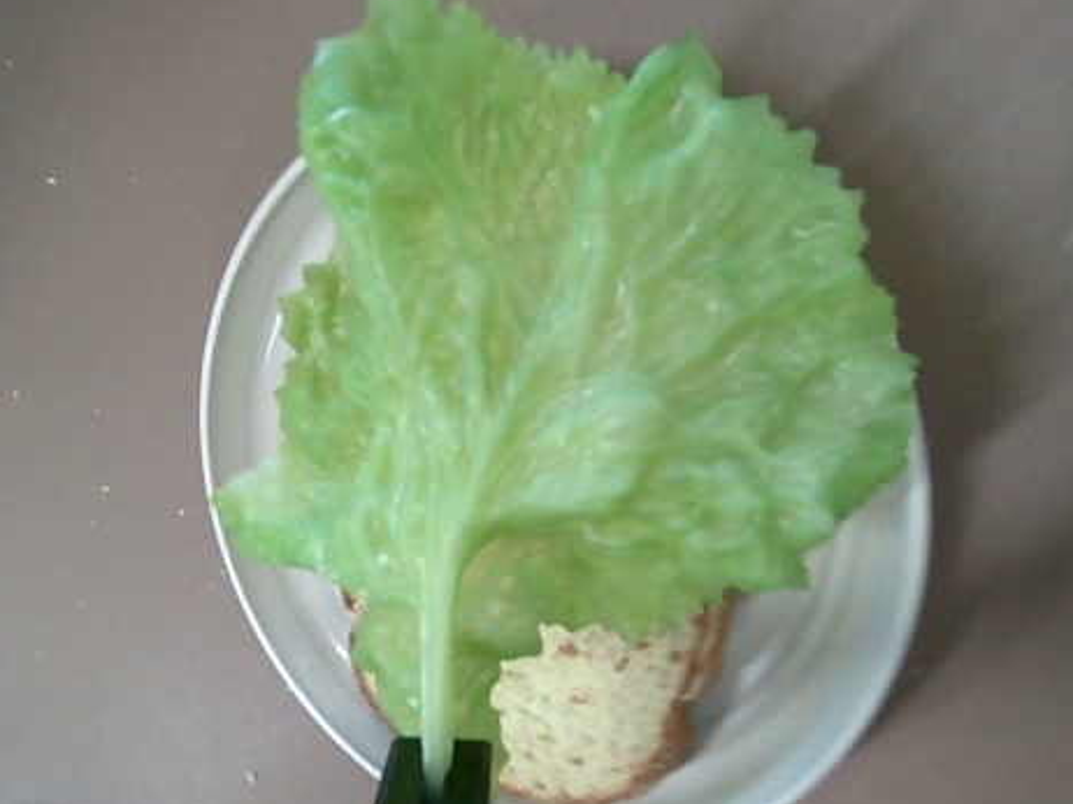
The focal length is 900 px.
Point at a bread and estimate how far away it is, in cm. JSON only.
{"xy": [595, 709], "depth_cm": 21.8}
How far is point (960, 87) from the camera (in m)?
0.177
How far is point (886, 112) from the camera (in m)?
0.185
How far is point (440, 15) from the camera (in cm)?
14.9
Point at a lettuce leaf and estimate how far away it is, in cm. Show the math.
Location: (600, 372)
Endpoints: (271, 559), (782, 124)
Size in the image = sqrt((782 - 271)**2 + (559 - 124)**2) = 671 px
Physical size ~ 11.6 cm
Distance from the camera = focal length * physical size / size in the image = 900 * 11.6 / 671 = 15.6 cm
